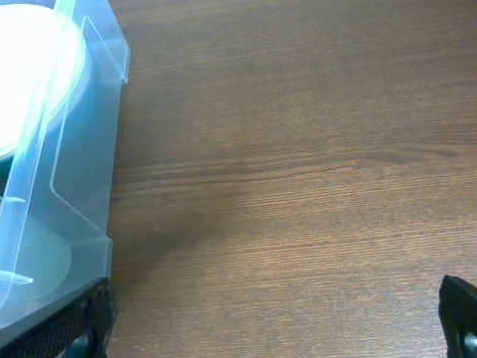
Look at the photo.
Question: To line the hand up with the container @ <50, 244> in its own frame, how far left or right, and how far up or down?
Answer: It's 16.6 centimetres left and 7.4 centimetres down in the gripper's frame.

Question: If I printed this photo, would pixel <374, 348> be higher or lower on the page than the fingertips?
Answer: Pixel <374, 348> is lower in the photo.

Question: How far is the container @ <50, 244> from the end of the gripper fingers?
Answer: 22.1 centimetres in a straight line.

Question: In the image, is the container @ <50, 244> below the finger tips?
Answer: No.

